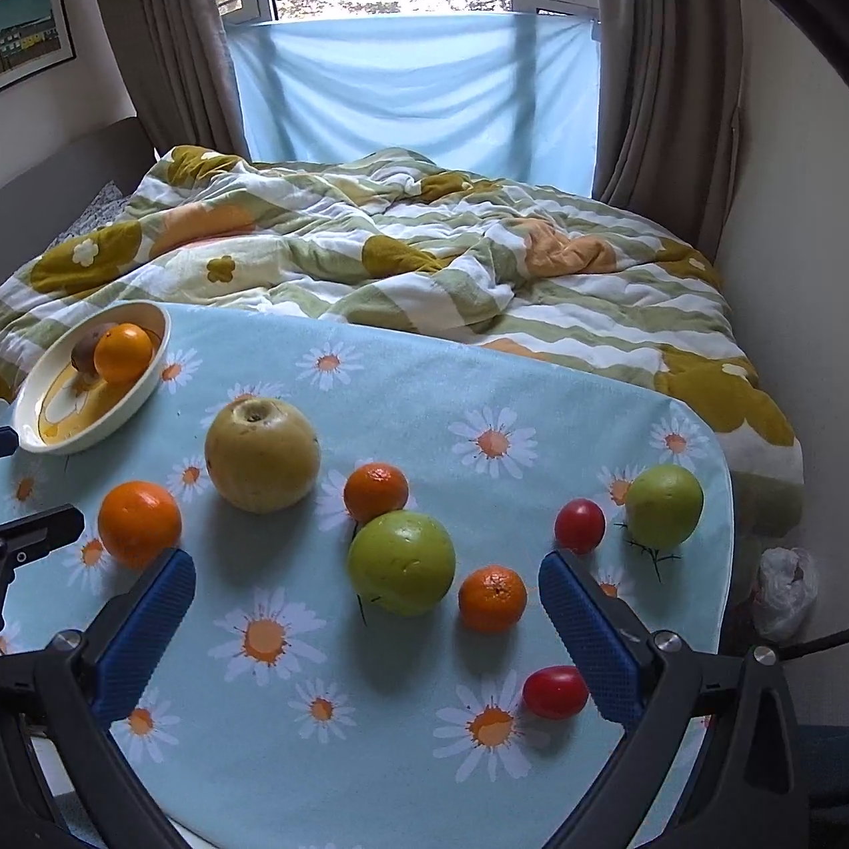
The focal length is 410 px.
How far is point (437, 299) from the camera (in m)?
0.56
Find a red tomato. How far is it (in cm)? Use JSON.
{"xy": [557, 693], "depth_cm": 15.4}
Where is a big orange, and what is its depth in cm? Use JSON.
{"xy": [138, 522], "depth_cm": 21.4}
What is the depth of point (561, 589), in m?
0.10
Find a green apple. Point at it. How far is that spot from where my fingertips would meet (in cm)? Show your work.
Where the fingertips would meet: at (366, 551), depth ≈ 12.9 cm
Green apple: at (401, 558), depth ≈ 18.2 cm
Ahead = object depth - fingertip depth = 18.2 - 12.9 = 5.3 cm
Right of the fingertips ≈ 1.6 cm
Down from the fingertips ≈ 1.9 cm
Distance = sqrt(ahead^2 + right^2 + down^2) = sqrt(5.3^2 + 1.6^2 + 1.9^2) = 5.9 cm
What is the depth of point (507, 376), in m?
0.31
